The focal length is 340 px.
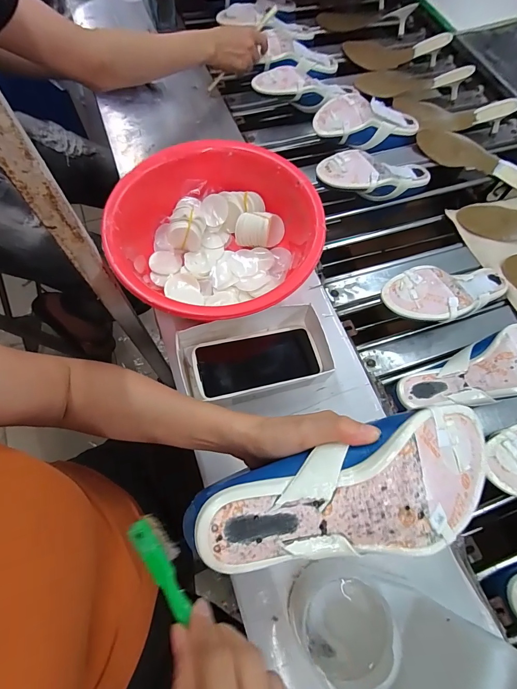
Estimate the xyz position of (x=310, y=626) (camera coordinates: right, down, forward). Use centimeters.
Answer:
(5.0, 27.6, 33.4)

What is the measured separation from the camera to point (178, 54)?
2.001 ft

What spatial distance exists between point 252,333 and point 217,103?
0.551 m

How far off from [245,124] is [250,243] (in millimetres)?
377

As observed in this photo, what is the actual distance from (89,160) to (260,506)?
80.2 centimetres

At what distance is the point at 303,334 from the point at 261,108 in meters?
0.577

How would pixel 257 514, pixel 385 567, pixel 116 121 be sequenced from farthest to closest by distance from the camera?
1. pixel 116 121
2. pixel 385 567
3. pixel 257 514

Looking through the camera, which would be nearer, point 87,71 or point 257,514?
point 257,514

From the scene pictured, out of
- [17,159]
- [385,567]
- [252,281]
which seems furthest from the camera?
[252,281]

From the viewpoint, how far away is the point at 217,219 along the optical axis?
540 mm

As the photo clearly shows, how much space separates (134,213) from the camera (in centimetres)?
50.2

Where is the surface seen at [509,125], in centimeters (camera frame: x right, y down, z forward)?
(57.2, -50.0, 78.2)

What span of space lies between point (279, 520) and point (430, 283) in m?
0.423

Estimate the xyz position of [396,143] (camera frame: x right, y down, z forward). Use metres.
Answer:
(0.298, -0.436, 0.746)

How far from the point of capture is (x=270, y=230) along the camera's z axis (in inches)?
20.73

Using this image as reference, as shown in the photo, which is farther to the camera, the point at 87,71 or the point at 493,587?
the point at 87,71

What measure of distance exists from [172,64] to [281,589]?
32.26 inches

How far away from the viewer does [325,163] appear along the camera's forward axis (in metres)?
0.616

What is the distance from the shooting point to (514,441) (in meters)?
0.423

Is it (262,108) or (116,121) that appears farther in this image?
(262,108)

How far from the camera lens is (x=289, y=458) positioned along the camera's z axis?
0.918 ft

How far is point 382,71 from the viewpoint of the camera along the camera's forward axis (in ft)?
2.781

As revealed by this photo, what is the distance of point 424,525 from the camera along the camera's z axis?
9.51 inches
